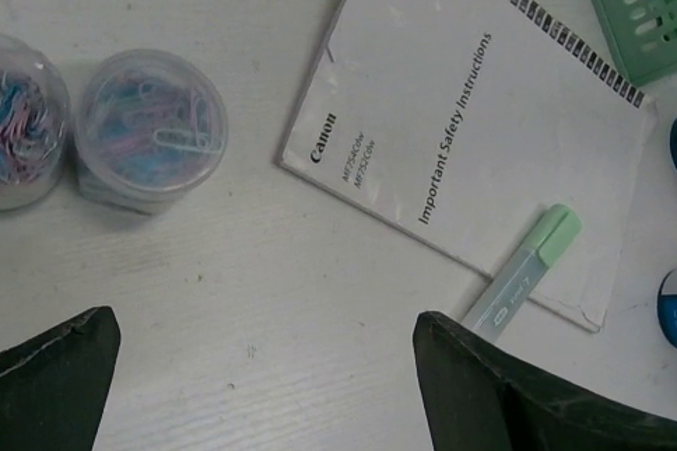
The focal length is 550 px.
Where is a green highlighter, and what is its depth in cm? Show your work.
Position in the image: (556, 230)
Opposite edges: (507, 260), (537, 283)
Span in pixels = √((537 - 507)² + (283 - 260)²) = 38 px
Physical span ≈ 2.3 cm
Depth = focal length · physical span / span in pixels = 550 · 2.3 / 38 = 33.3 cm
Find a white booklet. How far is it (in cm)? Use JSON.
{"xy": [456, 115], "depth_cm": 33.7}
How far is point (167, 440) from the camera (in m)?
0.255
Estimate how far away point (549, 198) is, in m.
0.364
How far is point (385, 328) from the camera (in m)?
0.310
